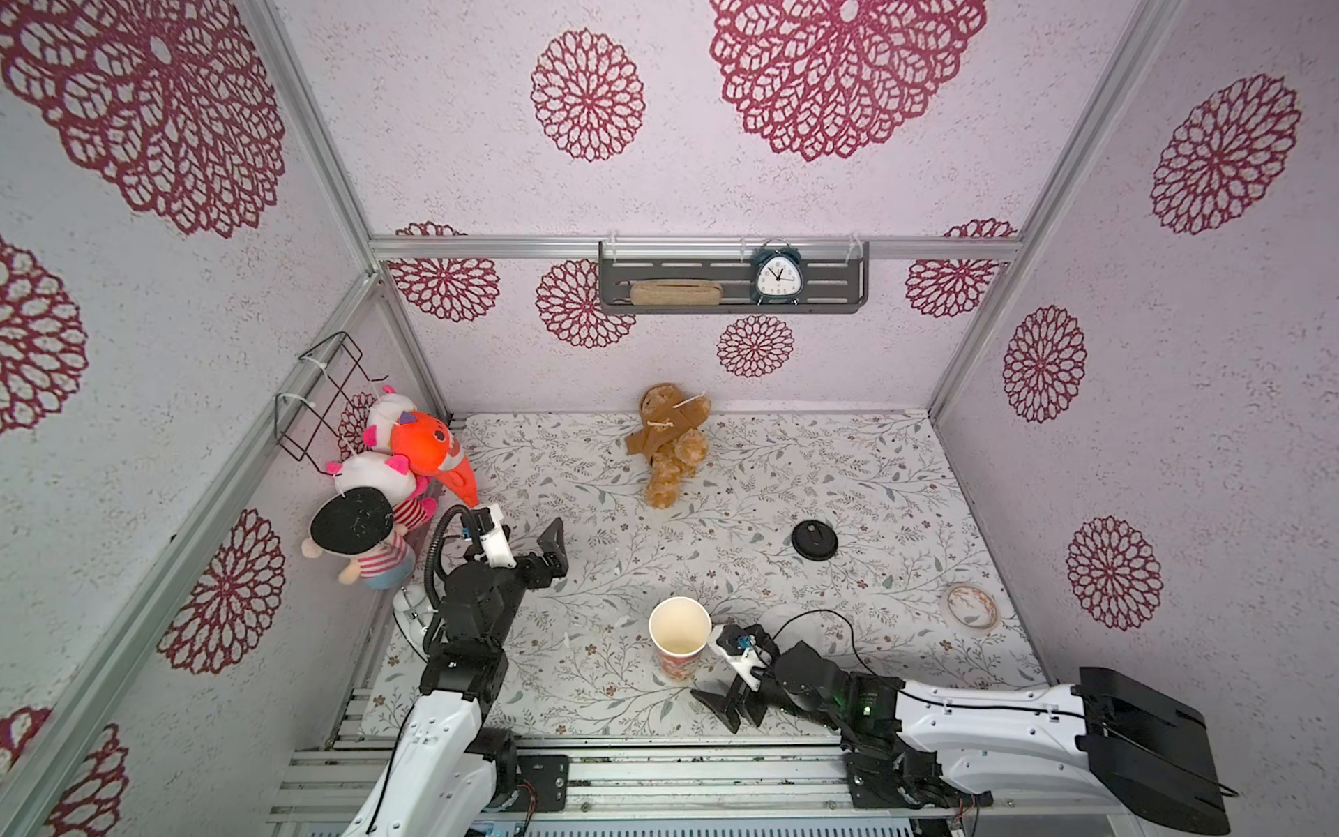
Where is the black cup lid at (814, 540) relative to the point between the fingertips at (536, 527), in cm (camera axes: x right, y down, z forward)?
48.8, 4.9, 20.1
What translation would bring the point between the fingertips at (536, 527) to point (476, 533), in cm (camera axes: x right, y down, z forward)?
-3.9, -1.0, -14.8
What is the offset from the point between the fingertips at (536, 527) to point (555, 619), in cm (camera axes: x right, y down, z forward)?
0.5, 17.6, 11.1
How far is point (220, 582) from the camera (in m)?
0.657
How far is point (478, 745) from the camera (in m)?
0.655
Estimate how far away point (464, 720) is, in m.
0.548
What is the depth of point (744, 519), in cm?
105.5
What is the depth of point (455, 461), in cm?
95.7
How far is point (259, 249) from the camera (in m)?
0.713
